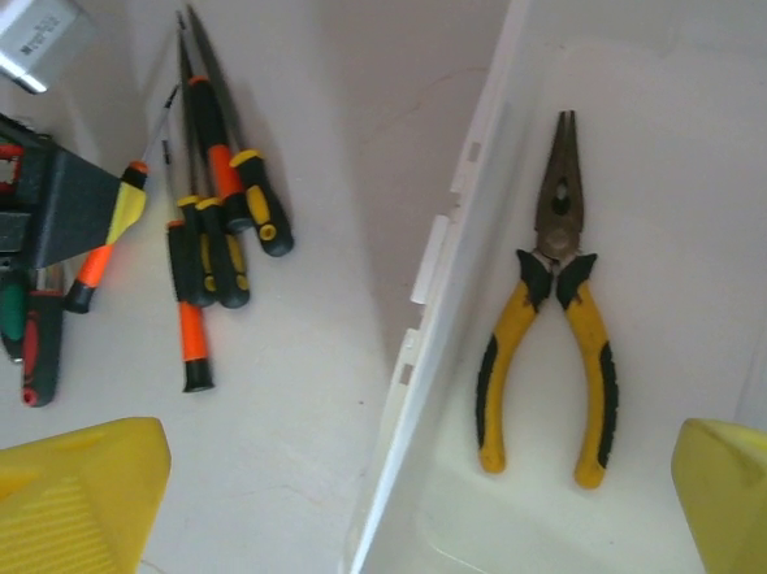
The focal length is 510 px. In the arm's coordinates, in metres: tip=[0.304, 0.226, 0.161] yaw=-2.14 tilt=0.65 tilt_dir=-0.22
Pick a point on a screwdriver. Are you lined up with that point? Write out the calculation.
Screwdriver: pixel (267, 211)
Going straight down, the gripper lands at: (496, 382)
Error right in the picture ~ -0.117 m
Error up in the picture ~ 0.082 m
Picture right, in the arm's axes = (cos(yaw), sin(yaw)) = (cos(-2.14), sin(-2.14)) = (-0.539, -0.842)
Picture up, in the arm's axes = (-sin(yaw), cos(yaw)) = (0.842, -0.539)
Move = error right * picture right + error up * picture up = -0.117 * (-0.539, -0.842) + 0.082 * (0.842, -0.539) = (0.132, 0.054) m
Target = tip + move = (0.304, 0.226) + (0.132, 0.054) = (0.436, 0.280) m
Length of the move = sqrt(0.132**2 + 0.054**2) = 0.143 m
Lined up (within 0.02 m)? 0.143 >= 0.02, so no
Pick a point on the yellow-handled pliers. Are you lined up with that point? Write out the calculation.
Yellow-handled pliers: pixel (553, 261)
Going straight down, the gripper lands at: (496, 382)
Error right in the picture ~ 0.025 m
Error up in the picture ~ 0.053 m
Picture right, in the arm's axes = (cos(yaw), sin(yaw)) = (cos(-2.14), sin(-2.14)) = (-0.539, -0.842)
Picture up, in the arm's axes = (-sin(yaw), cos(yaw)) = (0.842, -0.539)
Move = error right * picture right + error up * picture up = 0.025 * (-0.539, -0.842) + 0.053 * (0.842, -0.539) = (0.031, -0.050) m
Target = tip + move = (0.304, 0.226) + (0.031, -0.050) = (0.335, 0.176) m
Length of the move = sqrt(0.031**2 + (-0.050)**2) = 0.059 m
Lined up (within 0.02 m)? 0.059 >= 0.02, so no
